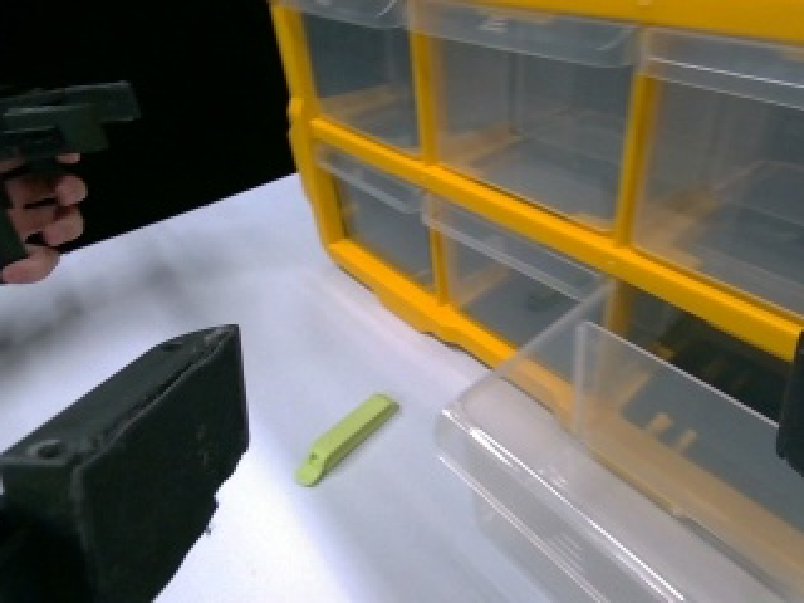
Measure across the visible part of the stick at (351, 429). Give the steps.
Real size ≈ 6.5 cm
Opposite edges: (296, 480), (388, 397)
Size in pixels = √((388 - 296)² + (480 - 397)²) = 124 px
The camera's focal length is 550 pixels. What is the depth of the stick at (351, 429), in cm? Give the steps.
Depth = focal length × real size / size in pixels = 550 × 6.5 / 124 = 28.8 cm
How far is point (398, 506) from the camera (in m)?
0.268
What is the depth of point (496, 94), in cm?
23.7
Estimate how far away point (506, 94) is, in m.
0.232
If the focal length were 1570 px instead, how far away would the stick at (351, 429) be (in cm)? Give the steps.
Depth = focal length × real size / size in pixels = 1570 × 6.5 / 124 = 82.3 cm
